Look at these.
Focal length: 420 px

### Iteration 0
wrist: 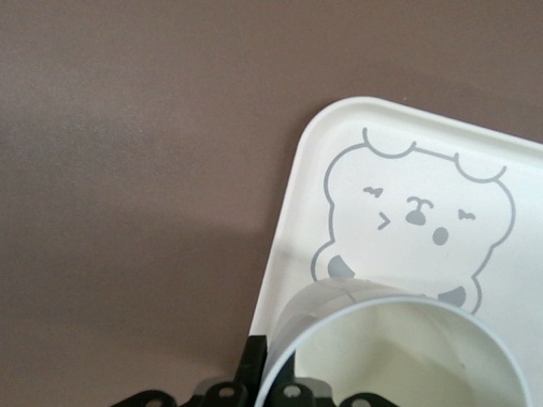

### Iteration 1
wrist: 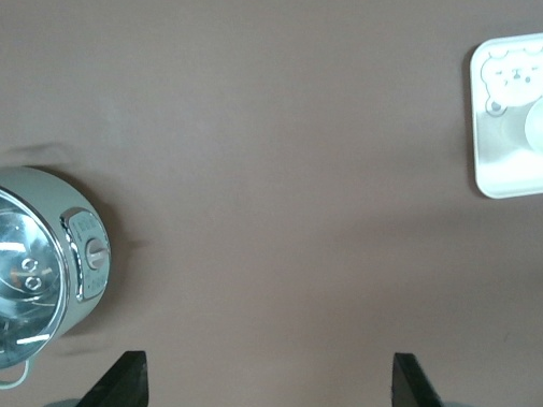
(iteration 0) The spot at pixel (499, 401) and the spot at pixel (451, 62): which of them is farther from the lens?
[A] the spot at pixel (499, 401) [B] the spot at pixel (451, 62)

[B] the spot at pixel (451, 62)

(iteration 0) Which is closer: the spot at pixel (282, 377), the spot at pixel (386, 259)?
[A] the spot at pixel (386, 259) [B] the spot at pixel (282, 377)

[B] the spot at pixel (282, 377)

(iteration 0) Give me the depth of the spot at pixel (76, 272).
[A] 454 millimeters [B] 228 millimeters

[B] 228 millimeters

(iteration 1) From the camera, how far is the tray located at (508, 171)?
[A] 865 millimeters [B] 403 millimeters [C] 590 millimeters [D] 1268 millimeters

[C] 590 millimeters

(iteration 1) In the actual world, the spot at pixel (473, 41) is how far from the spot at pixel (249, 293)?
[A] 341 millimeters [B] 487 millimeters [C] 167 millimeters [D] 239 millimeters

[B] 487 millimeters

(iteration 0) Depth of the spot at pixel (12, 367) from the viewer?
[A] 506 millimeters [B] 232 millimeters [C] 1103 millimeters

[B] 232 millimeters

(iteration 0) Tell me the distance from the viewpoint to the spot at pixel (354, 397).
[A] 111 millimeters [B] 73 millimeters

[A] 111 millimeters

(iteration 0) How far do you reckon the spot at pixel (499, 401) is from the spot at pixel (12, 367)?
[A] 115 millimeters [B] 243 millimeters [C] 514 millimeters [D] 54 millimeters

[B] 243 millimeters

